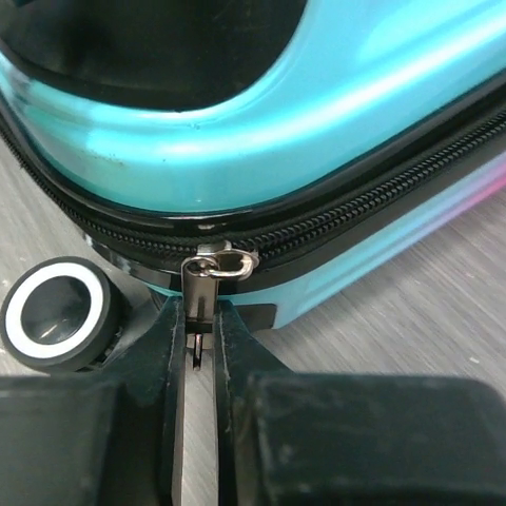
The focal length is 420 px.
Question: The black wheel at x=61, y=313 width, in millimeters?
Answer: Around 55 millimeters.

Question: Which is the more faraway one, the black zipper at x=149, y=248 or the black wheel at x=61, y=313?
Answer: The black wheel.

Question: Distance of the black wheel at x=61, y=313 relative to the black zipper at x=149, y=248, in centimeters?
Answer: Around 10.3 centimeters.

